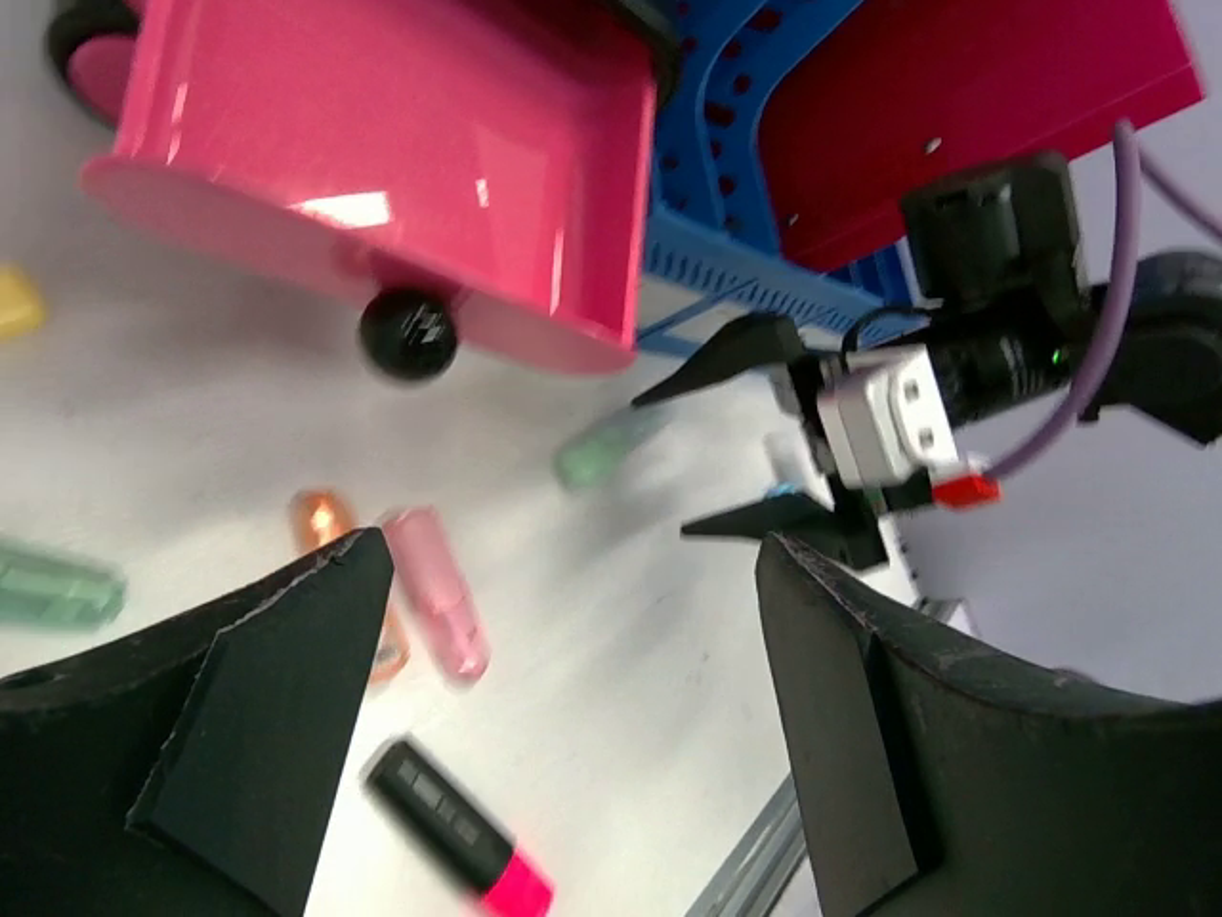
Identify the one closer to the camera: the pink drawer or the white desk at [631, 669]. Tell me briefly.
The pink drawer, I think.
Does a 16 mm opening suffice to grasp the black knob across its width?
No.
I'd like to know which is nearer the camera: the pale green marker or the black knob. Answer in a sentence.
The black knob is in front.
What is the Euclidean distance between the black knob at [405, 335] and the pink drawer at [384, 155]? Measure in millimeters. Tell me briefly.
72 mm or so.
